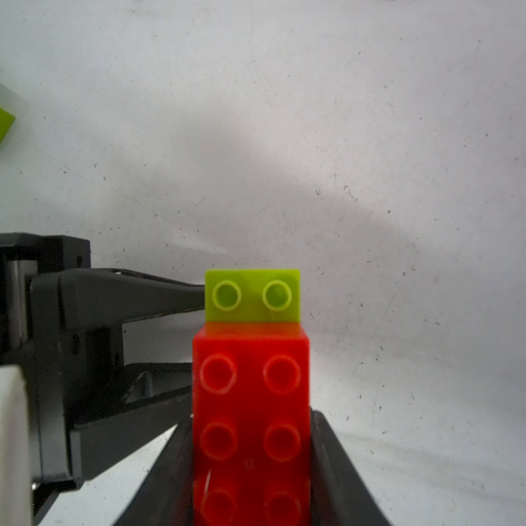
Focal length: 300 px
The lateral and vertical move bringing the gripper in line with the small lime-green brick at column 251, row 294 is 0.0 centimetres to the left and 3.5 centimetres up.
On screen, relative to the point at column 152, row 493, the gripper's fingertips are higher.
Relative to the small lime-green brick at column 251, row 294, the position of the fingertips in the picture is lower.
